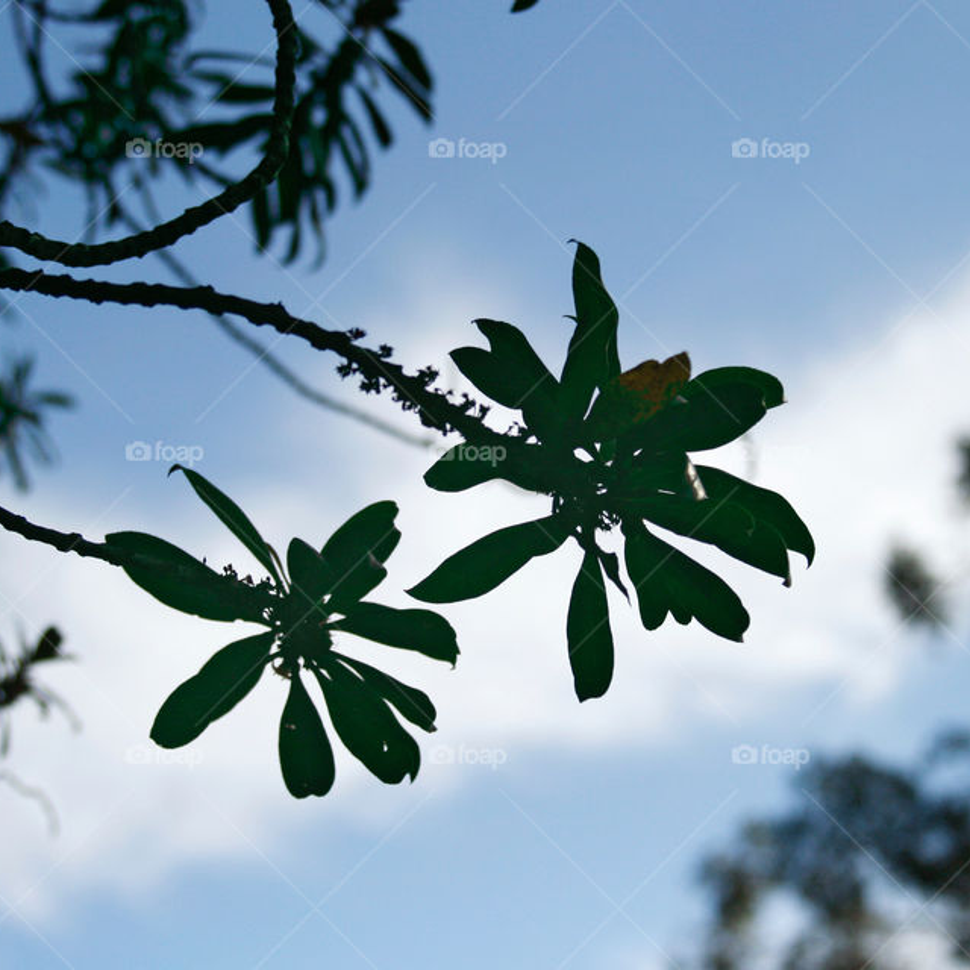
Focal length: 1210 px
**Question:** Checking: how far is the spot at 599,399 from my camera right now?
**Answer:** 616 mm.

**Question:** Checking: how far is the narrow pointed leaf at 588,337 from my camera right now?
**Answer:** 629 mm.

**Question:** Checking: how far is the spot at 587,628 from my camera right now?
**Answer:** 647 mm.

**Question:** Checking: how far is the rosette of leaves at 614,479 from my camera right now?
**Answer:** 617 mm.

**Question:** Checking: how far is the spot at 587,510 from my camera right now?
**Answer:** 621 mm.

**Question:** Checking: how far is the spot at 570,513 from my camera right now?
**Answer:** 623 mm.

